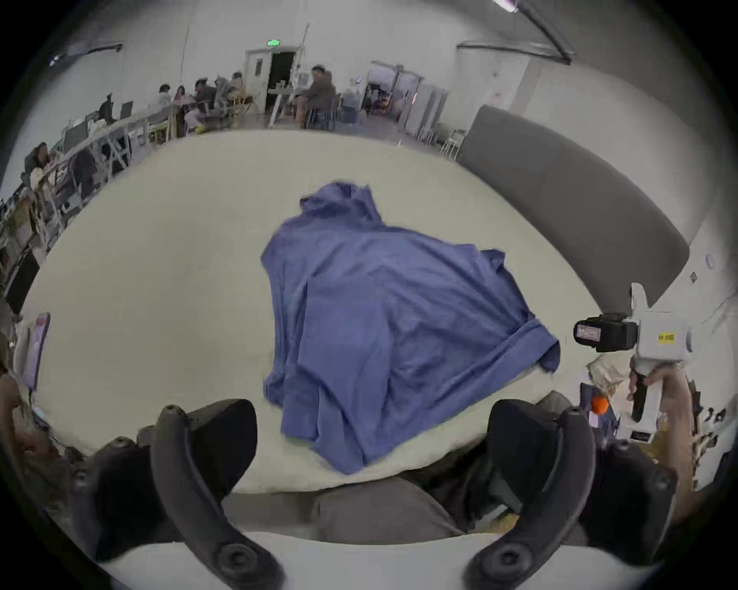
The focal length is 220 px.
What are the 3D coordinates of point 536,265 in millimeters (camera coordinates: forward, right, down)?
(564, 535, -98)

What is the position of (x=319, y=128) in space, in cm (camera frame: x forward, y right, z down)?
(358.3, -101.9, -346.2)

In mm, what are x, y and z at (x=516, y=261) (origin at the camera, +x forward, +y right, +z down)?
(527, 417, -99)

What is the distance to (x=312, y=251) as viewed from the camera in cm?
33.5

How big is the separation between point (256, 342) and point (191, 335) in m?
0.087

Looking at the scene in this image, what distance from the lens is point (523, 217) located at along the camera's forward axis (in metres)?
0.890

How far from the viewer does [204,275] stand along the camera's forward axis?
0.851 ft

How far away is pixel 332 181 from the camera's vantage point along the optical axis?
0.541m

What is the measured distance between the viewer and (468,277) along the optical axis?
0.375 metres

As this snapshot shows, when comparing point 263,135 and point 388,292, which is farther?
point 263,135

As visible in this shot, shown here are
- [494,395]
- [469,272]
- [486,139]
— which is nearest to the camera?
[494,395]

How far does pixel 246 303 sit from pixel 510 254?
2.135 ft

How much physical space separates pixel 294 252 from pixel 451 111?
8571 mm

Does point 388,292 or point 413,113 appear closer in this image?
point 388,292

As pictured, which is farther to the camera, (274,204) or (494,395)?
(274,204)

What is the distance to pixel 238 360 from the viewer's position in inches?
8.16

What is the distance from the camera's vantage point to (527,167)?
81.2 cm

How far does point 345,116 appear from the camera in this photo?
14.644 ft

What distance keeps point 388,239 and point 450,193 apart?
52.8cm

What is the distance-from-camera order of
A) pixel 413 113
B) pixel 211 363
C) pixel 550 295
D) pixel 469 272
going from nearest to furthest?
pixel 211 363 < pixel 469 272 < pixel 550 295 < pixel 413 113

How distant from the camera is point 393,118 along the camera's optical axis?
598.4cm

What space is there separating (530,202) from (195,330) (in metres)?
1.319

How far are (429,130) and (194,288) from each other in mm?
7031
